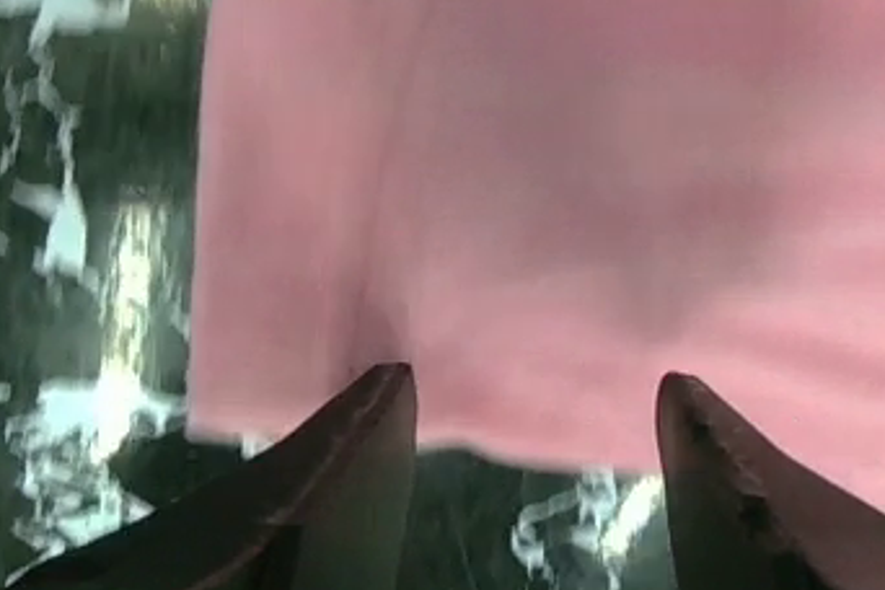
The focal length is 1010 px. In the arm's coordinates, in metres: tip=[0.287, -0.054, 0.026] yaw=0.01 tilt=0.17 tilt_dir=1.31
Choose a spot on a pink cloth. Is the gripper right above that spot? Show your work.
Pink cloth: at (844, 29)
Going straight down, the gripper lands at: (531, 325)
Offset right in the picture ≈ 0.039 m
Offset up in the picture ≈ 0.053 m
Picture right, in the arm's axes = (cos(yaw), sin(yaw)) = (cos(0.01), sin(0.01)) = (1.000, 0.010)
Picture up, in the arm's axes = (-sin(yaw), cos(yaw)) = (-0.010, 1.000)
Move = offset right × picture right + offset up × picture up = 0.039 × (1.000, 0.010) + 0.053 × (-0.010, 1.000) = (0.038, 0.053) m
New position = tip + move = (0.287, -0.054) + (0.038, 0.053) = (0.325, -0.001) m
Length of the move = √(0.038² + 0.053²) = 0.065 m
Lined up (within 0.02 m)? 0.065 ≥ 0.02, so no
